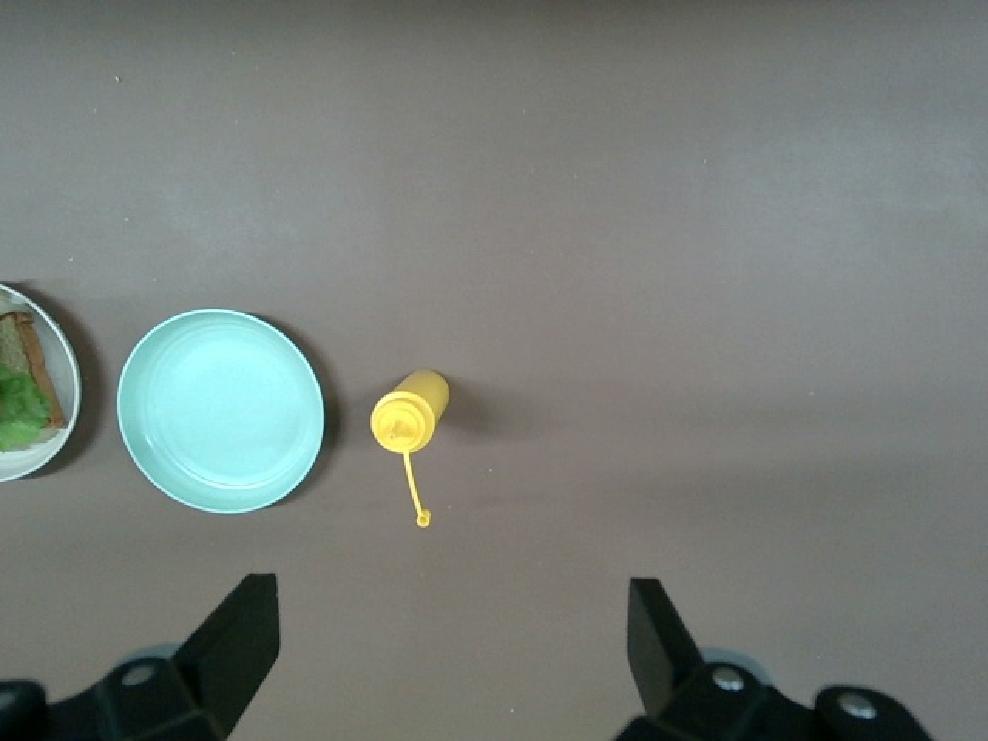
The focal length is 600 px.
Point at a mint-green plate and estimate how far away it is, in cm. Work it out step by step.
Location: (221, 412)
Edges: (118, 411), (323, 411)
Apparent span = 323 - 118 = 205 px
True span ≈ 19.8 cm
Depth = focal length × true span / apparent span = 600 × 19.8 / 205 = 58.0 cm
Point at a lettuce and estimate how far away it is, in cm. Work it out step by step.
Location: (25, 409)
Edges: (25, 374), (25, 445)
Apparent span = 445 - 374 = 71 px
True span ≈ 7.0 cm
Depth = focal length × true span / apparent span = 600 × 7.0 / 71 = 59.2 cm
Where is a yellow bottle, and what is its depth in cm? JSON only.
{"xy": [406, 416], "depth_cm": 43.4}
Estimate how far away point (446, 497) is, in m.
0.60
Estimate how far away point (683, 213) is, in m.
0.55
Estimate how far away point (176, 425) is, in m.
0.59
